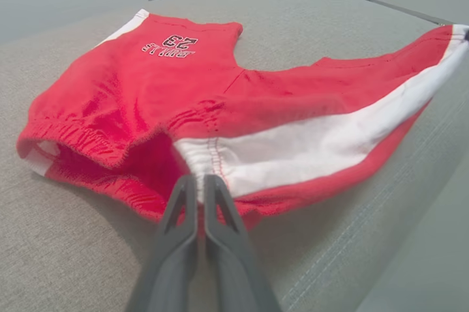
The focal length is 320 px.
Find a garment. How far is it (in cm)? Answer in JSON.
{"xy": [338, 120], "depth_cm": 18.8}
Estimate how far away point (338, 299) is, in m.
0.231
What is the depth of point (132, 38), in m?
0.374
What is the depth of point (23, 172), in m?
0.237
